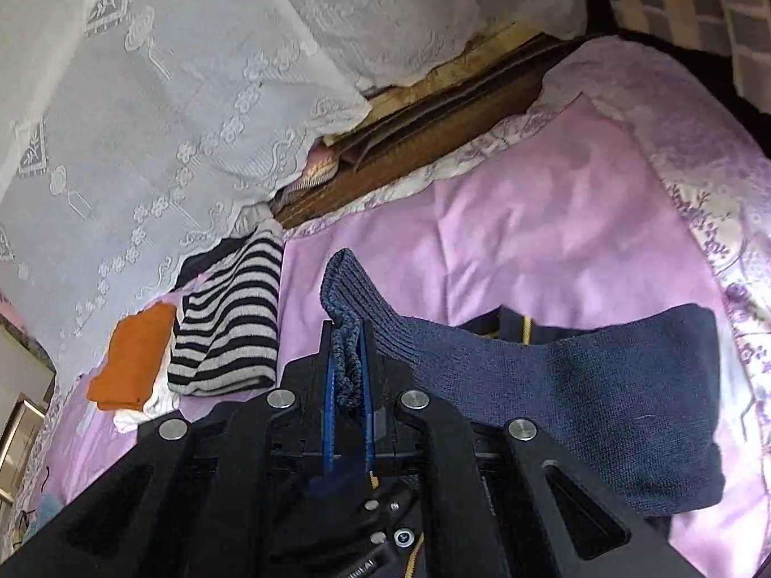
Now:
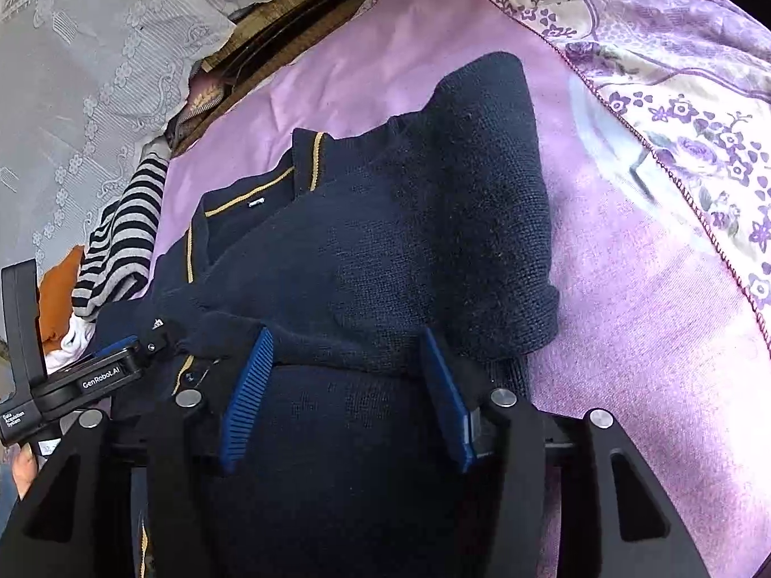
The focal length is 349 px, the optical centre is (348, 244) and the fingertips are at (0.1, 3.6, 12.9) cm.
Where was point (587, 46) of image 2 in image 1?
[741, 291]
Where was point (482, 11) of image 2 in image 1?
[657, 198]
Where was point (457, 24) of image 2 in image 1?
[633, 204]
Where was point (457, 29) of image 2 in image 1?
[633, 212]
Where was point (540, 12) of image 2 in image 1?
[707, 224]
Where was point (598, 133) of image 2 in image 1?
[731, 380]
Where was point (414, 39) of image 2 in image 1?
[591, 206]
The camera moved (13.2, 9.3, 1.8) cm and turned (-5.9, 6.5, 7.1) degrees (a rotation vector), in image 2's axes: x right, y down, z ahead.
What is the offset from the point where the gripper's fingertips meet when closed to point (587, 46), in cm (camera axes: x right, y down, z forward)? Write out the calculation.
In image 1: (741, 291)
Lens distortion: too large to triangulate
Estimated depth ≈ 13.7 cm
Right of the camera ≈ 13.4 cm
Down from the camera ≈ -11.1 cm
Offset = (right, down, depth) - fingertips = (13.4, -11.1, 13.7) - (0.1, 3.6, 12.9) = (13.3, -14.7, 0.8) cm
Between the fingers? no
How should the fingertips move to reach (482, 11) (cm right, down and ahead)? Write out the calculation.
In image 1: (657, 198)
Lens distortion: too large to triangulate
Estimated depth ≈ 21.8 cm
Right of the camera ≈ 10.7 cm
Down from the camera ≈ -18.7 cm
Offset = (right, down, depth) - fingertips = (10.7, -18.7, 21.8) - (0.1, 3.6, 12.9) = (10.6, -22.3, 8.9) cm
Between the fingers? no
